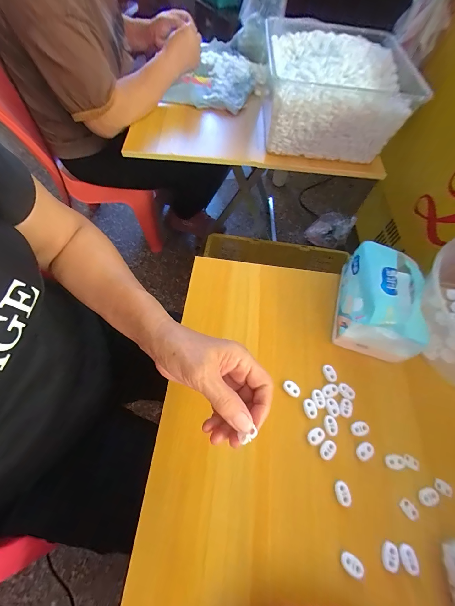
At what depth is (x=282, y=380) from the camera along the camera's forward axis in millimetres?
327

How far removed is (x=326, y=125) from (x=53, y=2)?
0.518m

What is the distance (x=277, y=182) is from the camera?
117.6cm

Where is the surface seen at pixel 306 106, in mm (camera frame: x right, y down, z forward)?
(149, -368, 466)

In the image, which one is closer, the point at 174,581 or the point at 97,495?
the point at 174,581

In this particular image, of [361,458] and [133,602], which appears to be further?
[361,458]

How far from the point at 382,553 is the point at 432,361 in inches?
9.36

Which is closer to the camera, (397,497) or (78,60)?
(397,497)

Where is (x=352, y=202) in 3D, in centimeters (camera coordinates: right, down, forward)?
(63.3, -50.9, 125.4)

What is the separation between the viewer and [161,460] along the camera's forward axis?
28.9cm

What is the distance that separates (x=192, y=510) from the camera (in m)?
0.266

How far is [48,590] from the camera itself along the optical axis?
0.584 meters

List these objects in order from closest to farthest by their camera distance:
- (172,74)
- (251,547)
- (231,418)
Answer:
1. (231,418)
2. (251,547)
3. (172,74)

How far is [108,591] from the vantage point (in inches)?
23.86

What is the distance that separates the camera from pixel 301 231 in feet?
3.728

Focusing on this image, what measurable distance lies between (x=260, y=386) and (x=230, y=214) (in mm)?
1054

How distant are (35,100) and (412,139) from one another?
1254 mm

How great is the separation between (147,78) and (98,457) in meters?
0.886

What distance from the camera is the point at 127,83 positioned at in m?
0.661

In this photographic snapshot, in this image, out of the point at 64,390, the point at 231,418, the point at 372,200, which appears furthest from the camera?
the point at 372,200

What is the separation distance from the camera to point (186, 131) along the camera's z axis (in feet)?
2.014

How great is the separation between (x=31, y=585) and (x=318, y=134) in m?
1.207

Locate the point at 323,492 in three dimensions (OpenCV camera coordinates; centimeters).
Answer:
(10.9, 21.5, 27.9)
